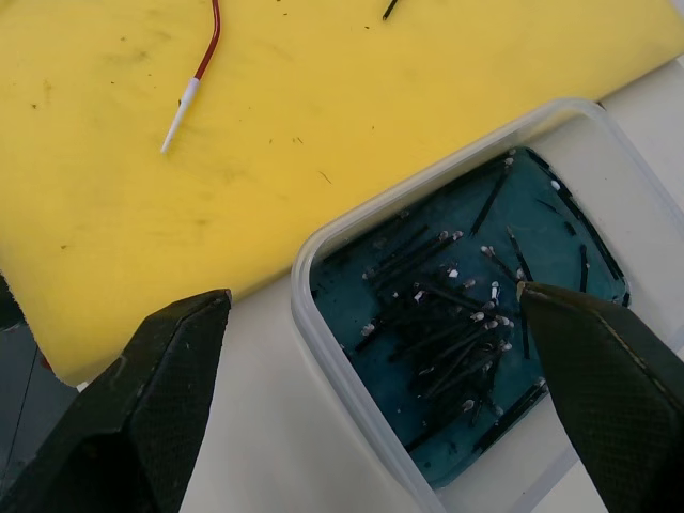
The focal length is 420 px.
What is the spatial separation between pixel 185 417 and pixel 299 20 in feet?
0.766

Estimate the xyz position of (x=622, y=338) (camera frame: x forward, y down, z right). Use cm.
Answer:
(6.8, 1.4, 4.7)

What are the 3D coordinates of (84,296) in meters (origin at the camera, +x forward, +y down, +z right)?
(0.176, 0.019, -0.110)

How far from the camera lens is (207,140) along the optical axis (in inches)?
8.17

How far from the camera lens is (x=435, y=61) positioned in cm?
25.9

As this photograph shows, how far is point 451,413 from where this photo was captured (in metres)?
0.208

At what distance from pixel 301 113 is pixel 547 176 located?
156mm

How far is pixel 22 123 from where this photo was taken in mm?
187

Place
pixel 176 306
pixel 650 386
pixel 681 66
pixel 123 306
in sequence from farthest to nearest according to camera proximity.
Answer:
pixel 681 66, pixel 123 306, pixel 176 306, pixel 650 386

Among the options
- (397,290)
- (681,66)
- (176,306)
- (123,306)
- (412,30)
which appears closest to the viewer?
(176,306)

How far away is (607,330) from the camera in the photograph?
7.1cm

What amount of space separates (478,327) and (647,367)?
0.523ft

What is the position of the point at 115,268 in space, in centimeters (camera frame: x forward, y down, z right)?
(18.2, 0.7, -9.9)

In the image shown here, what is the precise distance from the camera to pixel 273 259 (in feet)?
0.657

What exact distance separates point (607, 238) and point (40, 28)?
33.3 centimetres

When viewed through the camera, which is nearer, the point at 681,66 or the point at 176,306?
the point at 176,306

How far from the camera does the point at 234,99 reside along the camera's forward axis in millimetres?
217

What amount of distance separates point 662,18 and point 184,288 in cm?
41.9

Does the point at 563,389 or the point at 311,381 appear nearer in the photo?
the point at 563,389

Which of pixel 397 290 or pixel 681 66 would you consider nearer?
pixel 397 290

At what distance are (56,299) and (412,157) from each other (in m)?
0.186

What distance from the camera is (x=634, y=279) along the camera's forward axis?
0.252 meters

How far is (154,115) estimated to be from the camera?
203 mm
